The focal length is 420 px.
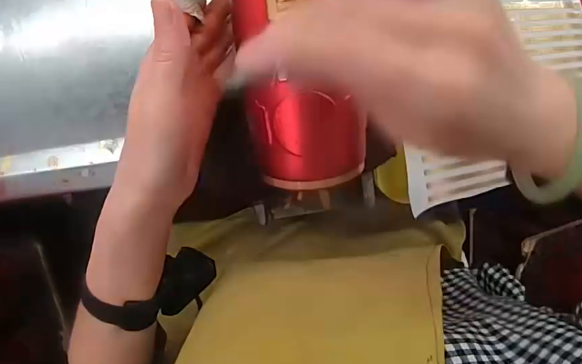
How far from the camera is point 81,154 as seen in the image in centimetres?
34.9

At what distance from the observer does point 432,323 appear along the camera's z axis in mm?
231

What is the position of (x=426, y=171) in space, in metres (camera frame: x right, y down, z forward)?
(0.121, -0.007, 0.362)

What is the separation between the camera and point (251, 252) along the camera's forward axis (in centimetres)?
36.7

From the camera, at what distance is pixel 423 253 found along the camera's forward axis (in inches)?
12.11

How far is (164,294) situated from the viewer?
321mm

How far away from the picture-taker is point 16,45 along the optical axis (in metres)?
0.331

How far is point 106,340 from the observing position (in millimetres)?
290

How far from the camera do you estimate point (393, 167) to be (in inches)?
14.37

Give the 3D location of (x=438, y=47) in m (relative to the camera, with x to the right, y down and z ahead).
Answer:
(0.050, -0.045, 0.130)

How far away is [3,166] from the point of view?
34.6 centimetres
